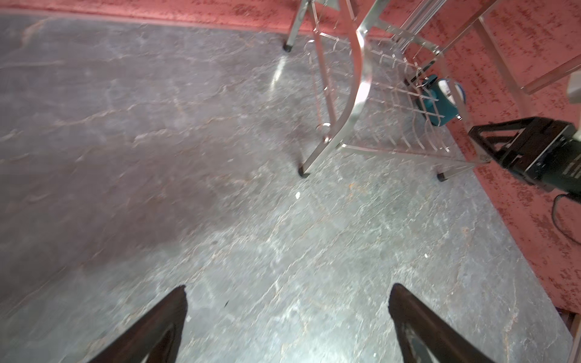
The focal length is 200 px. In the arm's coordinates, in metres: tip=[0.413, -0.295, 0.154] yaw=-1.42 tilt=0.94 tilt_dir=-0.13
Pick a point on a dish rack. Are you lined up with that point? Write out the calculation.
Dish rack: pixel (400, 126)
Spot straight below the gripper: (238, 288)
Error right in the picture ≈ 0.300 m
Error up in the picture ≈ 0.274 m
Picture right, in the arm's axes = (cos(yaw), sin(yaw)) = (cos(-1.42), sin(-1.42)) = (0.150, -0.989)
Picture up, in the arm's axes = (-sin(yaw), cos(yaw)) = (0.989, 0.150)
Move = error right · picture right + error up · picture up = 0.300 · (0.150, -0.989) + 0.274 · (0.989, 0.150) = (0.316, -0.256) m
New position = tip + move = (0.413, -0.295) + (0.316, -0.256) = (0.729, -0.551) m
Length of the move = √(0.316² + (-0.256)²) = 0.407 m
Lined up (within 0.02 m)? 0.407 ≥ 0.02, so no
